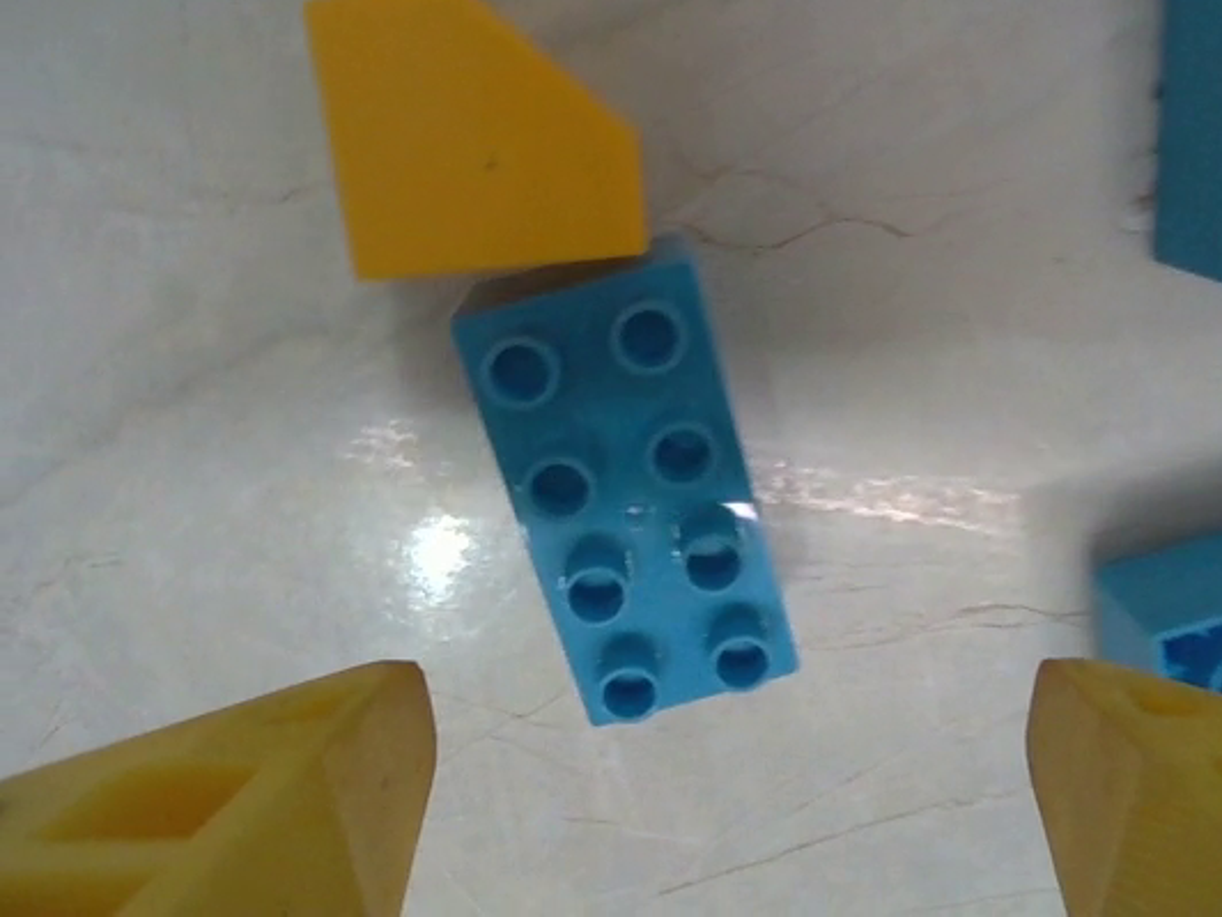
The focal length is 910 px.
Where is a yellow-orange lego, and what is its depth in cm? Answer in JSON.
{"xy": [483, 159], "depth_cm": 9.3}
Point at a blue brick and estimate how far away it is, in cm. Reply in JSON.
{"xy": [593, 375], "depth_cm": 11.1}
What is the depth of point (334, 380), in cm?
13.1
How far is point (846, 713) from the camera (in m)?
0.157
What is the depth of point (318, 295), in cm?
12.7
